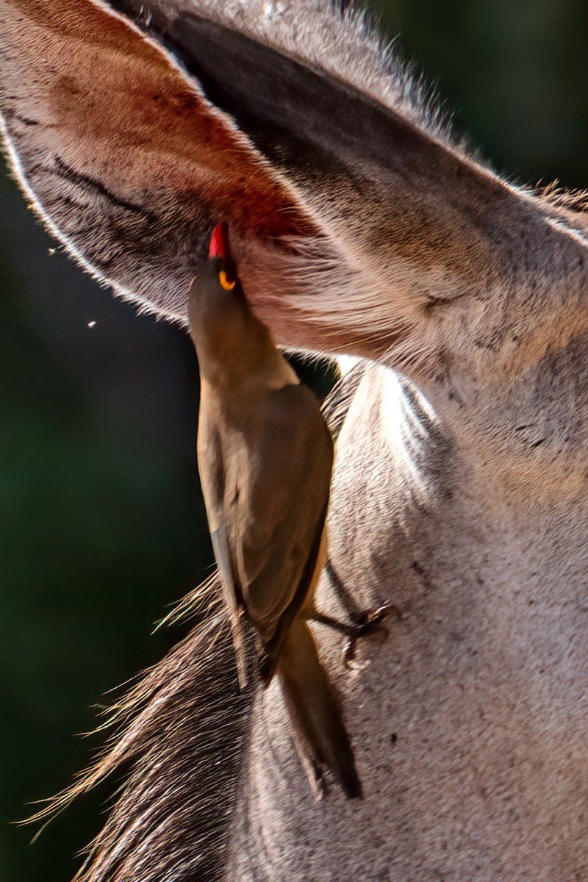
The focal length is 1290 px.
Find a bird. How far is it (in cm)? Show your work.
Location: (268, 504)
Opposite edges: (215, 231), (321, 795)
Size in pixels = √((321 - 215)² + (795 - 231)²) = 574 px
Physical size ≈ 19.0 cm
Depth = focal length × physical size / size in pixels = 1290 × 19.0 / 574 = 42.7 cm
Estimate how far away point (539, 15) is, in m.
0.57
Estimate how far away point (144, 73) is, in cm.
40.2
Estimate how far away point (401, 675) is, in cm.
46.7
